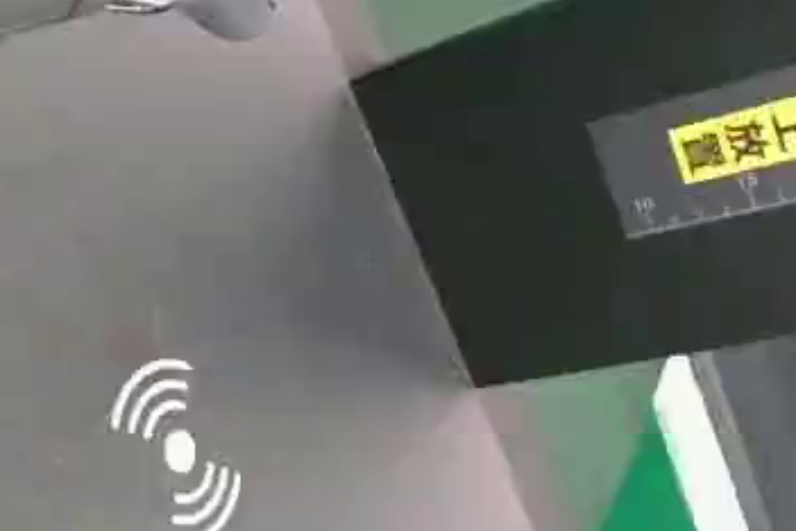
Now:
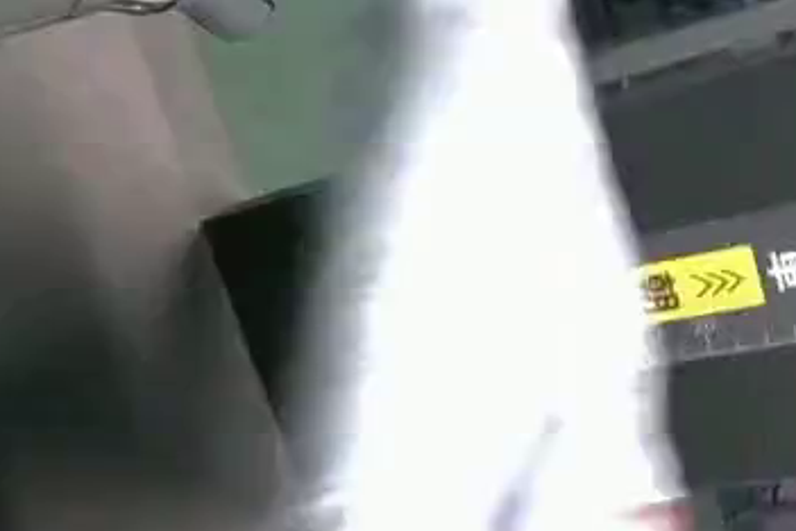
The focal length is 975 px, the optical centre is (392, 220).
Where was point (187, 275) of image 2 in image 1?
[336, 137]
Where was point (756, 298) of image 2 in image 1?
out of view
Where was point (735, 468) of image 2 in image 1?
out of view
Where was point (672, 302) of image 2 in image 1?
out of view
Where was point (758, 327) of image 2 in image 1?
out of view
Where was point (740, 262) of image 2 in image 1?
out of view
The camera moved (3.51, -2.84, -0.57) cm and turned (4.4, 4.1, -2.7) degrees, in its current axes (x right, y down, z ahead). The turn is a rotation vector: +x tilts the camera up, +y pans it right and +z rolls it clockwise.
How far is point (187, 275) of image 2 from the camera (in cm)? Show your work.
In image 1: (336, 137)
Lens distortion: small
With the camera's turn undone = (336, 137) rotated by (-4.4, -4.1, 2.7) degrees = (268, 208)
Disparity in x = 268 - 187 = 81 px
Pixels from centre = 268 - 392 = -124 px
Depth = (focal length * move right - pixels from centre * move ahead) / disparity = (975 * 3.51 - (-124) * (-0.57)) / 81 = (3422.25 - 70.68) / 81 = 3351.57 / 81 = 41.4 cm
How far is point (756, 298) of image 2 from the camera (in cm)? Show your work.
In image 1: out of view, so can't triangulate
Depth by eye ≈ 33.0 cm
